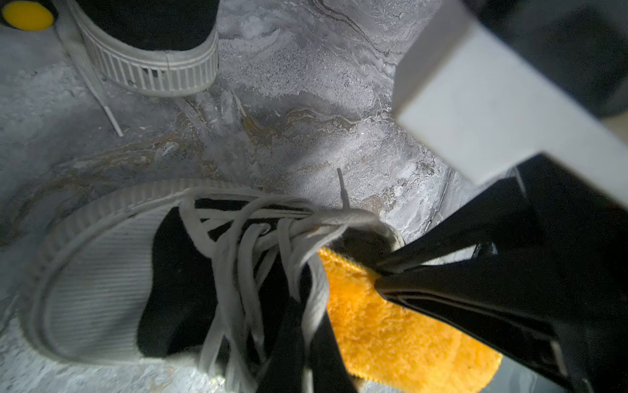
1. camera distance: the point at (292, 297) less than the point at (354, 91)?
Yep.
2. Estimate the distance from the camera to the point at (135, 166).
14.5 cm.
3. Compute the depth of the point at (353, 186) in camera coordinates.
23.2 cm.
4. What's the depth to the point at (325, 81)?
22.3 cm.
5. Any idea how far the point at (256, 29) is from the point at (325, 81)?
7.5 cm.
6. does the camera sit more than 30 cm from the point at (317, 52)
Nope.
